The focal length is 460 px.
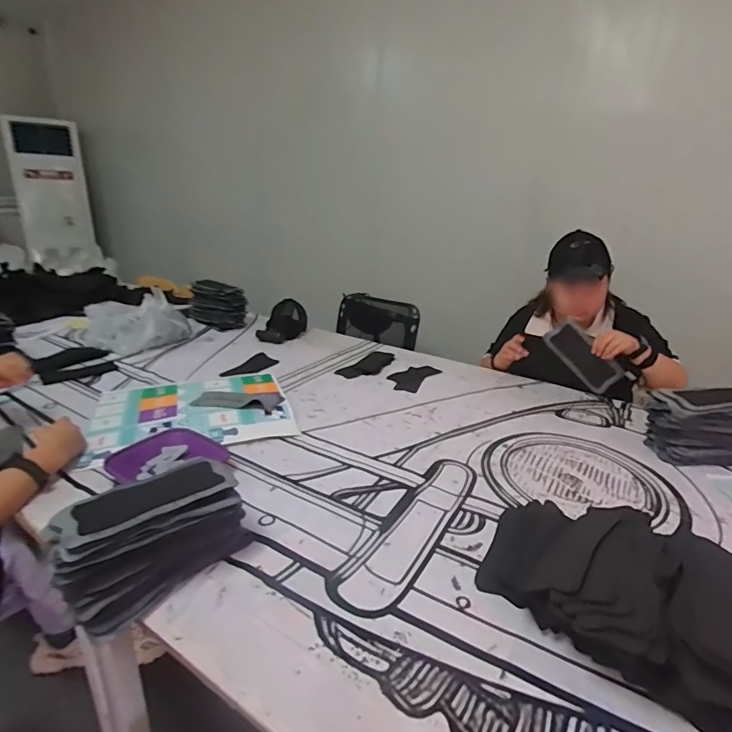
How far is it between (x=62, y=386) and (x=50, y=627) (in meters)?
0.696

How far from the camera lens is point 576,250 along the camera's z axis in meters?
1.387

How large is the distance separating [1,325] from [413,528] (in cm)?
152.8

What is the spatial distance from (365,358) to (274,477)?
73.7cm

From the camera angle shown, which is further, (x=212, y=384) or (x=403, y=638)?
(x=212, y=384)

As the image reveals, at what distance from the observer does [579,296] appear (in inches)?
58.97

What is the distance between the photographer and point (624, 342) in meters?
1.268

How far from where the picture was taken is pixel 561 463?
3.297 feet

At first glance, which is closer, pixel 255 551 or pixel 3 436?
pixel 255 551

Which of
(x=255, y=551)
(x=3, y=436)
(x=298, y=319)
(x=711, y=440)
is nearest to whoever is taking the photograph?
(x=255, y=551)

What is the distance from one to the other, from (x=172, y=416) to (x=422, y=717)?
899 millimetres

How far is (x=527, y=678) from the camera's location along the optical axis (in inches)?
21.82

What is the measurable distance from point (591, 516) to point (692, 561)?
0.138m

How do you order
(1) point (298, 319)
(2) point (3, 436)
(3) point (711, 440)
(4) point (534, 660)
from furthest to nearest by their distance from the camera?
(1) point (298, 319) → (2) point (3, 436) → (3) point (711, 440) → (4) point (534, 660)

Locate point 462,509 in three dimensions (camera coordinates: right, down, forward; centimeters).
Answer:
(18.0, 26.7, 84.6)

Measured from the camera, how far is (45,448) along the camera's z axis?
3.200 ft

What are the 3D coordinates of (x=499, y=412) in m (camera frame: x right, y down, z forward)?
(0.360, 0.124, 1.230)

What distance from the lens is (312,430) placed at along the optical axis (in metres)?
1.115

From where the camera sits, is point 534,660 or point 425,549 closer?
point 534,660

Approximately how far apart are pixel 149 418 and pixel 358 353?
73.5cm

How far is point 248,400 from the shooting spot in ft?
4.010

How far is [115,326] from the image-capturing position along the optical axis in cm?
165.1

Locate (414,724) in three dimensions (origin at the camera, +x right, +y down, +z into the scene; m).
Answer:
(0.054, 0.397, 0.505)
